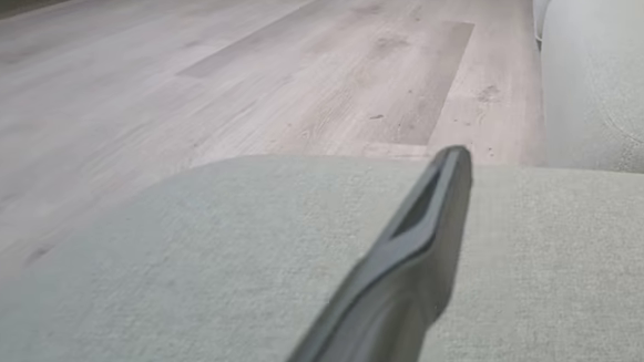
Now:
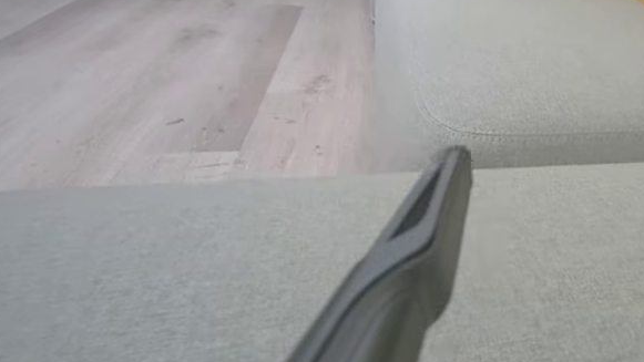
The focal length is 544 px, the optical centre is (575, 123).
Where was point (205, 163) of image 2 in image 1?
[400, 153]
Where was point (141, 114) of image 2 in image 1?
[350, 108]
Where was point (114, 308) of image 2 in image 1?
hidden
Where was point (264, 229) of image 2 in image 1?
[521, 201]
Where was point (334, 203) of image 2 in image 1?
[567, 187]
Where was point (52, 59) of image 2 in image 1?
[282, 57]
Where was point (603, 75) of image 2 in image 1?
out of view
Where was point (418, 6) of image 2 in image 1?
[593, 28]
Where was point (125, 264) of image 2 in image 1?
hidden
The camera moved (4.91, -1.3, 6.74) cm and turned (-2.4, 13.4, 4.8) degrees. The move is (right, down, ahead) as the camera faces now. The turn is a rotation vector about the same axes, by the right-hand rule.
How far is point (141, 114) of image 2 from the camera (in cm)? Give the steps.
Same point in image 1: (350, 108)
Lens distortion: too large to triangulate
Estimated depth ≈ 111.5 cm
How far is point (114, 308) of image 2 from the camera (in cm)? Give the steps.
Same point in image 1: hidden, so can't triangulate
Estimated depth ≈ 22.2 cm
